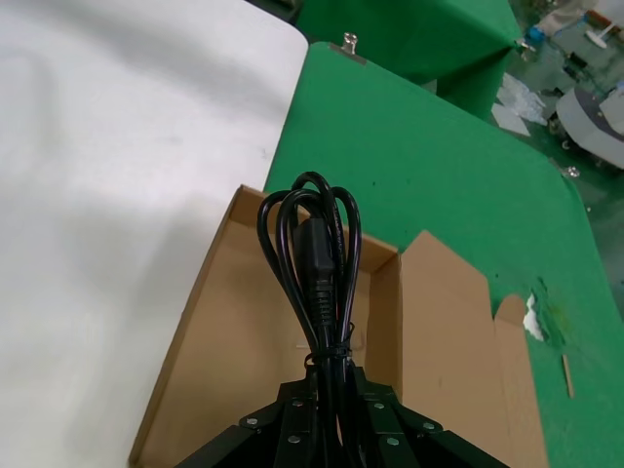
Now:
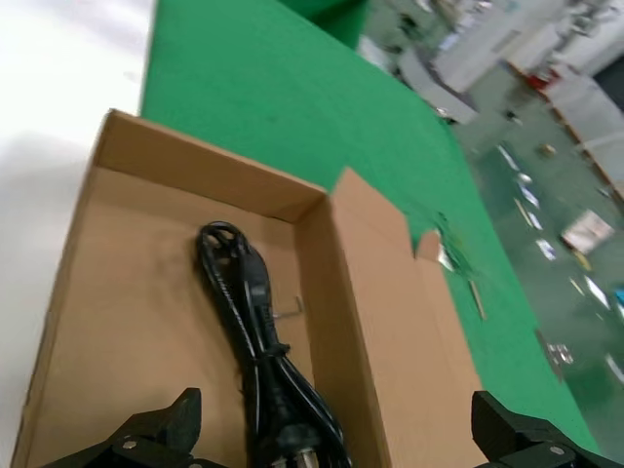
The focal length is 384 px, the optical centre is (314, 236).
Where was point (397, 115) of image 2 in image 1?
[509, 177]
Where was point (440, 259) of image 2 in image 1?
[526, 326]
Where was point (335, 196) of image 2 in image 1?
[403, 255]
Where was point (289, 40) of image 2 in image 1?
[403, 111]
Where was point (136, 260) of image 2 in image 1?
[244, 287]
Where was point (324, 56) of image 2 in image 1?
[437, 123]
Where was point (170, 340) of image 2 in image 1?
[255, 347]
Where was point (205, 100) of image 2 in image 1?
[317, 169]
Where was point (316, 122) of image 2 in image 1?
[415, 185]
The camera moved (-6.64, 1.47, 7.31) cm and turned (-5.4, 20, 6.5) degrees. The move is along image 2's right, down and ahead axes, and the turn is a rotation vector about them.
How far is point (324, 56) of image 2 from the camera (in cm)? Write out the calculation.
Match in image 1: (437, 123)
Lens distortion: small
With the camera's turn undone = (437, 123) rotated by (5.4, -20, -6.5) degrees = (286, 82)
Shift in x = 286 − 324 = -38 px
Pixels from centre = 286 − 314 = -28 px
Depth = (focal length × move right − pixels from centre × move ahead) / shift = (384 × (-6.64) − (-28) × 7.31) / (-38) = (-2549.76 − (-204.68)) / (-38) = -2345.08 / (-38) = 61.7 cm
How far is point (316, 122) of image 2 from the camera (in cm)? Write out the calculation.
Match in image 1: (415, 185)
Lens distortion: small
With the camera's turn undone = (415, 185) rotated by (5.4, -20, -6.5) degrees = (271, 146)
Shift in x = 271 − 316 = -45 px
Pixels from centre = 271 − 314 = -43 px
Depth = (focal length × move right − pixels from centre × move ahead) / shift = (384 × (-6.64) − (-43) × 7.31) / (-45) = (-2549.76 − (-314.33)) / (-45) = -2235.43 / (-45) = 49.7 cm
